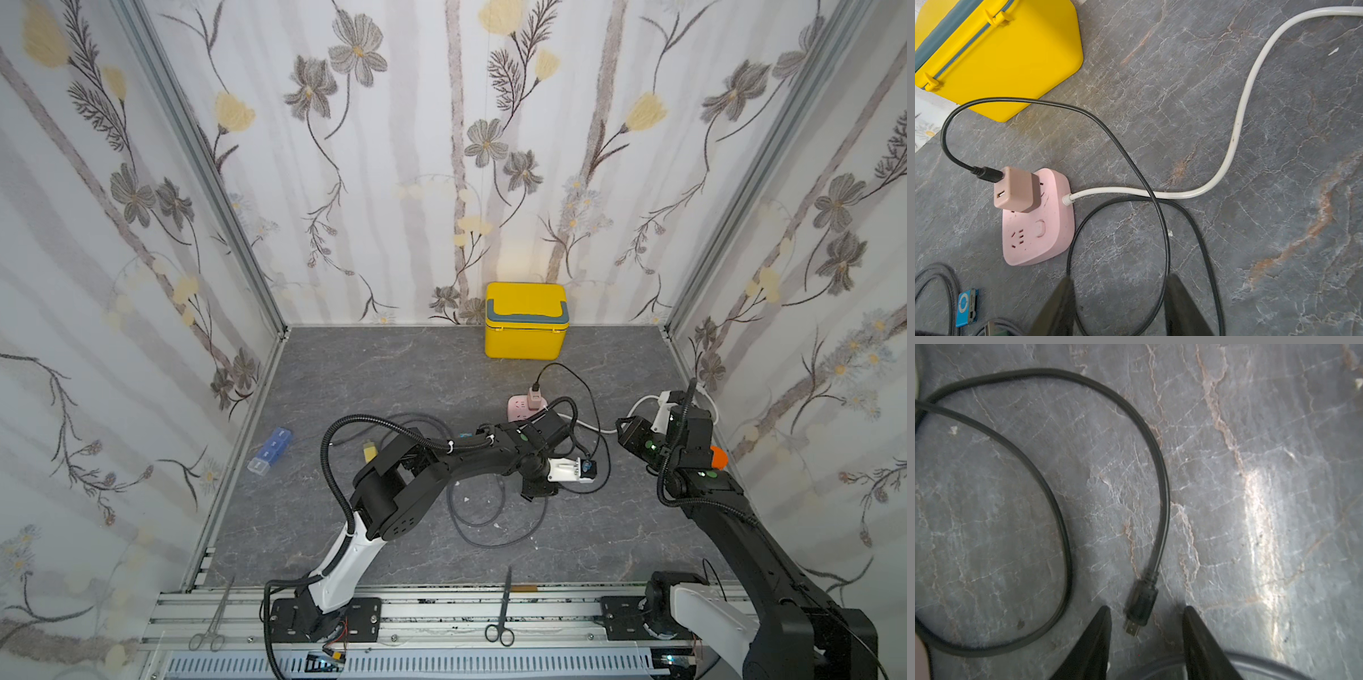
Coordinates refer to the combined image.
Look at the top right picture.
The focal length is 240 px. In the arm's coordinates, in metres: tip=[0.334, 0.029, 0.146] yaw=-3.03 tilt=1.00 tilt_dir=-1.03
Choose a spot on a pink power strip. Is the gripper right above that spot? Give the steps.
Pink power strip: at (1040, 233)
Where the gripper would land: (1203, 281)
Error right in the picture: about -0.163 m
Error up in the picture: about 0.040 m
Picture right, in the arm's axes = (cos(yaw), sin(yaw)) = (cos(-3.03), sin(-3.03)) = (-0.994, -0.111)
Picture up, in the arm's axes = (-sin(yaw), cos(yaw)) = (0.111, -0.994)
Move = error right * picture right + error up * picture up = -0.163 * (-0.994, -0.111) + 0.040 * (0.111, -0.994) = (0.166, -0.022) m
Goal = tip + move = (0.334, 0.029) + (0.166, -0.022) = (0.500, 0.007) m
Length of the move = sqrt(0.166^2 + (-0.022)^2) = 0.167 m
Lined up (within 0.02 m)? 0.167 >= 0.02, so no
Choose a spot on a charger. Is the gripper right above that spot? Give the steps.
Charger: at (1015, 189)
Where the gripper would land: (1203, 281)
Error right in the picture: about -0.171 m
Error up in the picture: about 0.082 m
Picture right, in the arm's axes = (cos(yaw), sin(yaw)) = (cos(-3.03), sin(-3.03)) = (-0.994, -0.111)
Picture up, in the arm's axes = (-sin(yaw), cos(yaw)) = (0.111, -0.994)
Move = error right * picture right + error up * picture up = -0.171 * (-0.994, -0.111) + 0.082 * (0.111, -0.994) = (0.179, -0.063) m
Goal = tip + move = (0.334, 0.029) + (0.179, -0.063) = (0.513, -0.034) m
Length of the move = sqrt(0.179^2 + (-0.063)^2) = 0.190 m
Lined up (within 0.02 m)? 0.190 >= 0.02, so no
